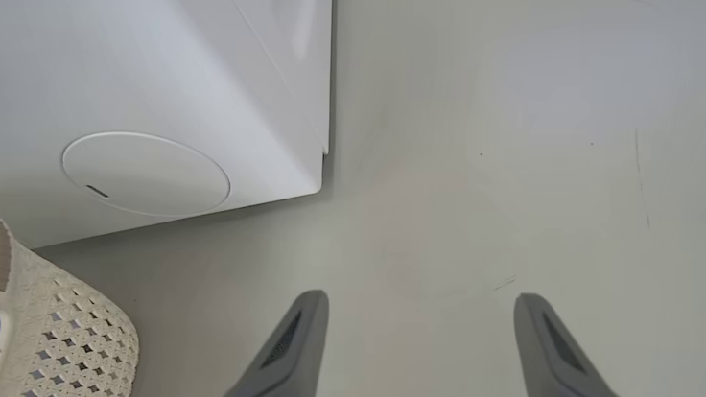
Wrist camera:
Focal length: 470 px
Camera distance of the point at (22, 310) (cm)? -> About 27.4cm.
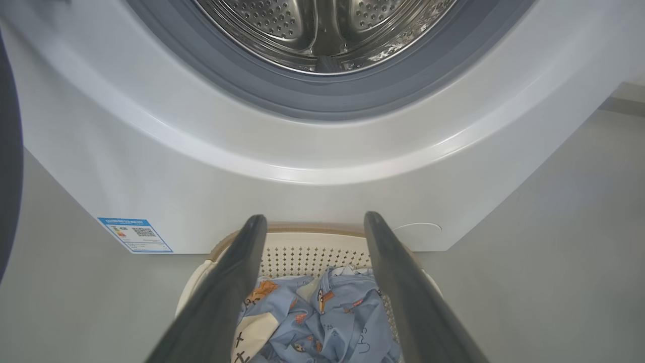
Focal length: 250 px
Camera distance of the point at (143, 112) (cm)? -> About 22.7cm.
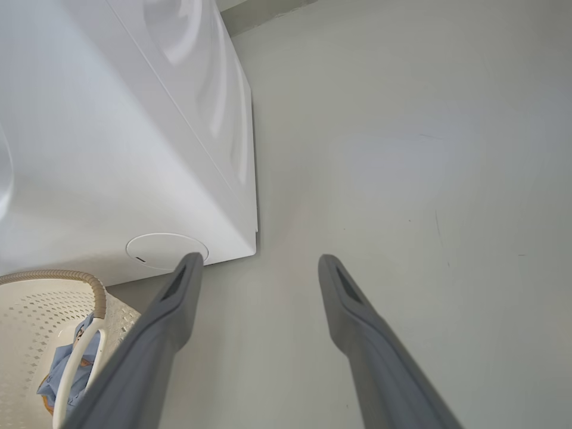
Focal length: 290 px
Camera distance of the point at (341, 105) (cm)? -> About 54.9cm.
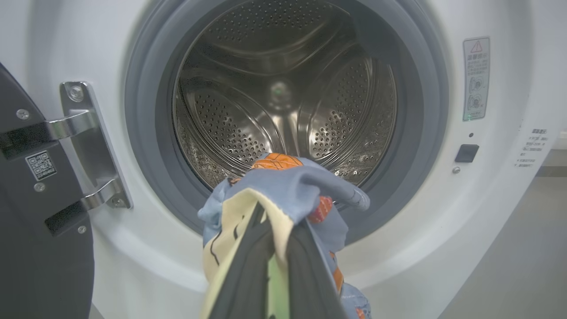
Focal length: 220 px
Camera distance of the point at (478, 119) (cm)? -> About 22.4cm.
